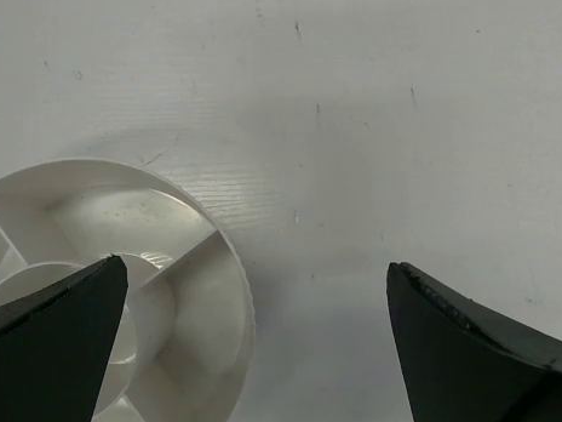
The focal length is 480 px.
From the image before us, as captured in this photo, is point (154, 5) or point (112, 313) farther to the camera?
point (154, 5)

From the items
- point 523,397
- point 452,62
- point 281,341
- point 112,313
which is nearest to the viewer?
point 523,397

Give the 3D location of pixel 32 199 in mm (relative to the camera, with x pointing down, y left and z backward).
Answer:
(-6, 122, -230)

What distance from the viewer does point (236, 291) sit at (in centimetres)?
27.4

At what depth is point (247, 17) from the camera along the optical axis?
1.003 ft

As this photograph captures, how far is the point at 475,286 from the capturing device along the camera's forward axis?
304mm

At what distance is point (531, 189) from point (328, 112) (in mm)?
142

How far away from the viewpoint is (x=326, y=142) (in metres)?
0.303

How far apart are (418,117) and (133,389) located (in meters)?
0.232

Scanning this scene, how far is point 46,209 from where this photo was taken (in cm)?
25.3

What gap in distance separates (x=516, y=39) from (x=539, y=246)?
0.139m

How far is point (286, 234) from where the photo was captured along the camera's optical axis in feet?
0.975

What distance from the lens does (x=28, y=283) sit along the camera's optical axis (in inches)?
6.96

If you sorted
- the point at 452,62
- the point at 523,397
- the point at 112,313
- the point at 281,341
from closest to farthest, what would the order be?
the point at 523,397, the point at 112,313, the point at 281,341, the point at 452,62

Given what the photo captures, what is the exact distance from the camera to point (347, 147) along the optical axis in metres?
0.304

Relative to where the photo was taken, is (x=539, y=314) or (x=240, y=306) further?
(x=539, y=314)

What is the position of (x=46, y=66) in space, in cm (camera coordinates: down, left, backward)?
(-9.1, 14.7, -29.3)

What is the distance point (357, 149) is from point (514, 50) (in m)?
0.128

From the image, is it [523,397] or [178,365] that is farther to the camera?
[178,365]

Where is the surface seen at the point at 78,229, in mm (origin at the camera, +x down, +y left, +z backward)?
(11, 115, -265)

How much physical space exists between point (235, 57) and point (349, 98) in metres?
0.078

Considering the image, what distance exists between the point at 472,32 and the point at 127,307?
0.281m

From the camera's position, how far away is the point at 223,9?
305mm
